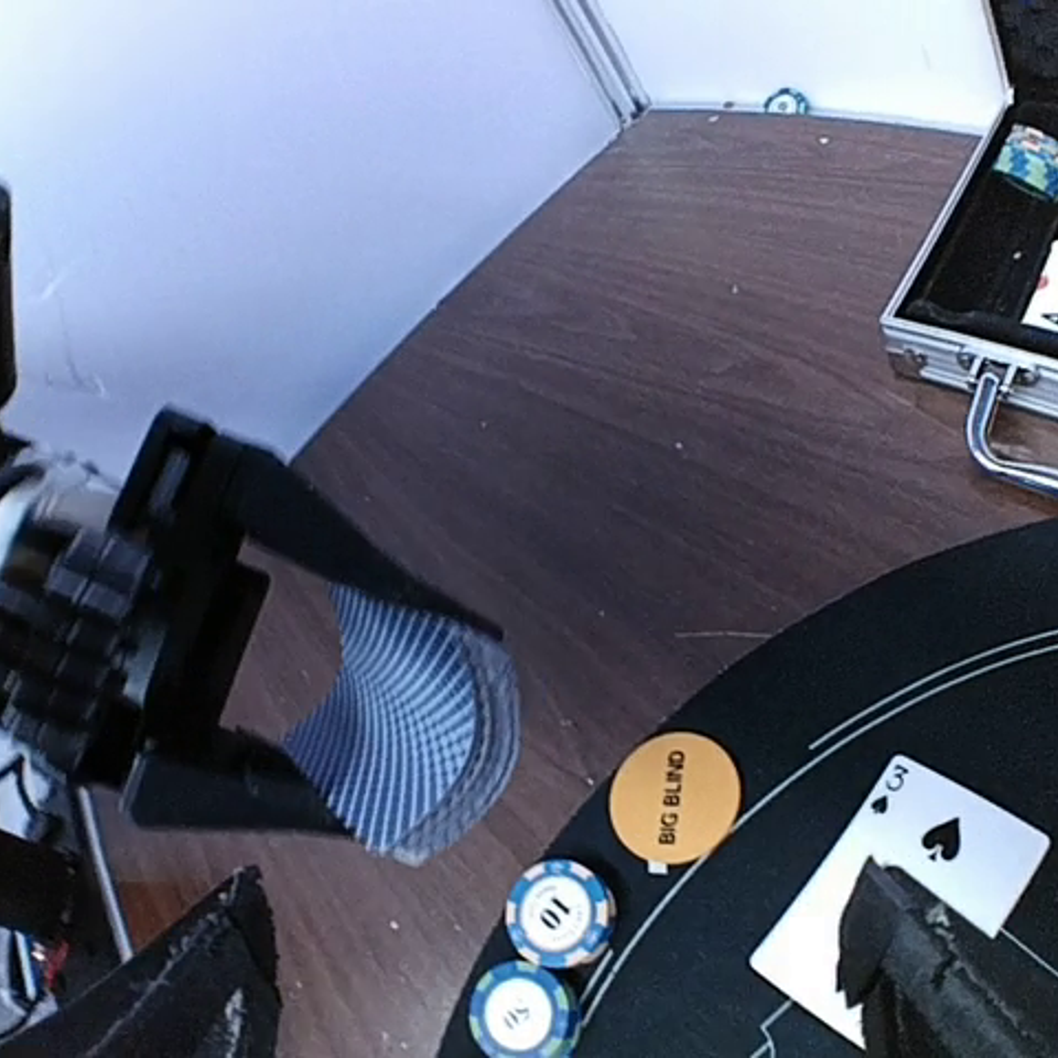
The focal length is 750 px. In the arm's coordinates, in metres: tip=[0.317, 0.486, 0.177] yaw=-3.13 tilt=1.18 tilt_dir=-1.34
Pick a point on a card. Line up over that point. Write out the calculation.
Card: at (926, 825)
Going straight down, the gripper lands at: (800, 979)
Error right in the image ≈ 0.048 m
Error up in the image ≈ 0.040 m
Image right, in the arm's axes = (cos(yaw), sin(yaw)) = (cos(-3.13), sin(-3.13)) = (-1.000, -0.012)
Image up, in the arm's axes = (-sin(yaw), cos(yaw)) = (0.012, -1.000)
Move = error right · image right + error up · image up = 0.048 · (-1.000, -0.012) + 0.040 · (0.012, -1.000) = (-0.048, -0.041) m
Goal = tip + move = (0.317, 0.486) + (-0.048, -0.041) = (0.269, 0.445) m
Length of the move = √((-0.048)² + (-0.041)²) = 0.063 m
Lined up to begin with (within 0.02 m)? 0.063 ≥ 0.02, so no
